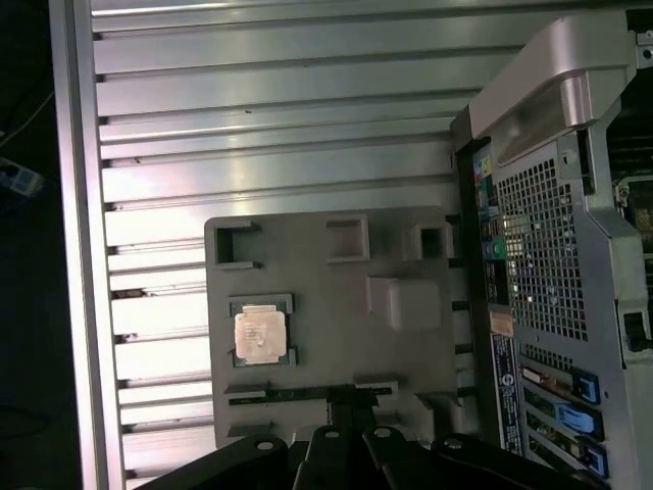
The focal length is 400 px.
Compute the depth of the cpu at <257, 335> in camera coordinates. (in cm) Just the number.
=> 34.1
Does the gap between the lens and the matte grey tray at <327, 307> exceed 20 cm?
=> Yes.
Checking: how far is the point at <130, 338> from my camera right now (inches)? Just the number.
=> 14.2
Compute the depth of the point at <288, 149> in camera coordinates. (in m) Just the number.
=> 0.371
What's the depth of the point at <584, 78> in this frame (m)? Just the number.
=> 0.212
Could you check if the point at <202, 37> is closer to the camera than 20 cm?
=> No.
